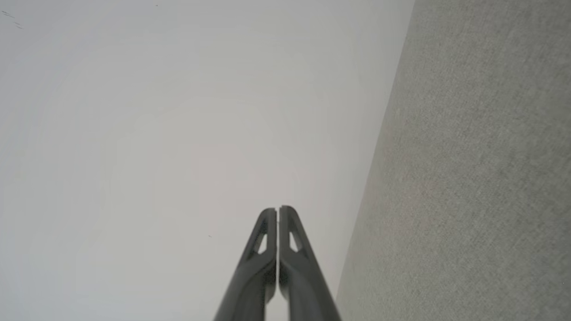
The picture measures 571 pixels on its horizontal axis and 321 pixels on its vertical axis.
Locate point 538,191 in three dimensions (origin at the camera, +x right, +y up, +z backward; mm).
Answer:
(135, -17, -152)

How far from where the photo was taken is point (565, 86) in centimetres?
13.8

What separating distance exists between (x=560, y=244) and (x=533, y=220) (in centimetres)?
1.7

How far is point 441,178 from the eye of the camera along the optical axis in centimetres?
23.9

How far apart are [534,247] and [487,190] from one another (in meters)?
0.044

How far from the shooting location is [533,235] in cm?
15.5

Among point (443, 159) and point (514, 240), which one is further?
point (443, 159)

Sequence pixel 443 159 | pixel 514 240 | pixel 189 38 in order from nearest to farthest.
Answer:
1. pixel 514 240
2. pixel 443 159
3. pixel 189 38

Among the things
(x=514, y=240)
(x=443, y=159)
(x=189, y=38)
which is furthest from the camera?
(x=189, y=38)

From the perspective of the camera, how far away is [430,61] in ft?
0.870

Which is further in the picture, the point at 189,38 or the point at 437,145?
the point at 189,38

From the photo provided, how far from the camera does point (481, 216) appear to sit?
192 millimetres

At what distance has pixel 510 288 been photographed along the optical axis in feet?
0.549

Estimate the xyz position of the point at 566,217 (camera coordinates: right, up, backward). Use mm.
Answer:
(136, -28, -137)

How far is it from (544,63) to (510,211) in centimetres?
8.3

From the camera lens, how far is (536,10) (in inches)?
6.07

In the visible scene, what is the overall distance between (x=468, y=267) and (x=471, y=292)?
0.055 feet

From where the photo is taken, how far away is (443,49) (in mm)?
245

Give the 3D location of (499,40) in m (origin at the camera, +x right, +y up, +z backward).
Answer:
(0.134, 0.075, -0.181)

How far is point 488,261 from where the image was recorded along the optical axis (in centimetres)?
18.5

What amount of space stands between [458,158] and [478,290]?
0.093 metres
